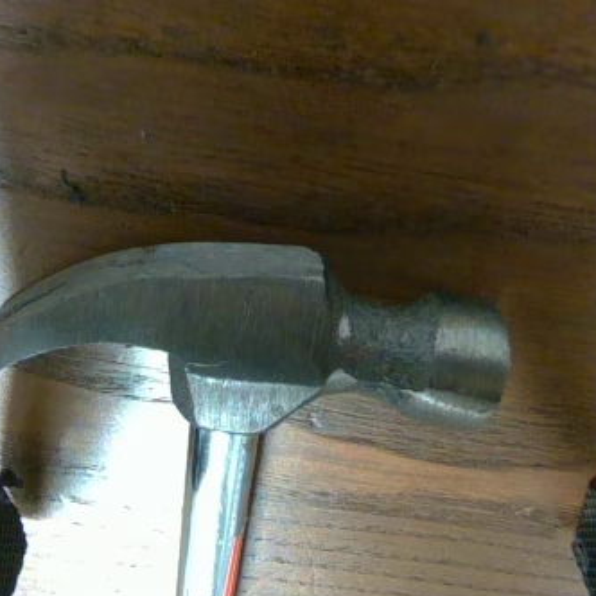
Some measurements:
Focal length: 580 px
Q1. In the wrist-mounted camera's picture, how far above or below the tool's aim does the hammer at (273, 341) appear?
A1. 40 mm up

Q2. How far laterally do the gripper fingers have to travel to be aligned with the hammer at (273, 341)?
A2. 2 mm to the left

